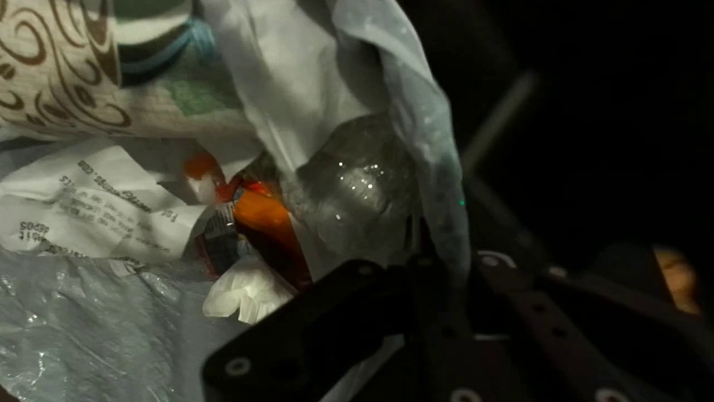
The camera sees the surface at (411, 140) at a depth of 0.120 meters.
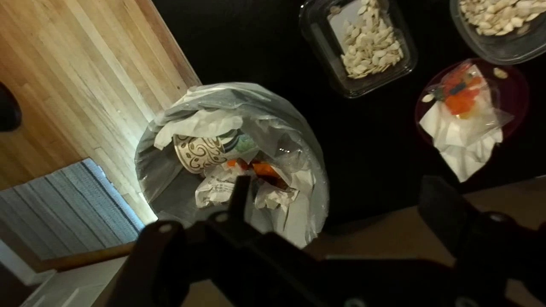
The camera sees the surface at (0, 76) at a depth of 1.685 meters.
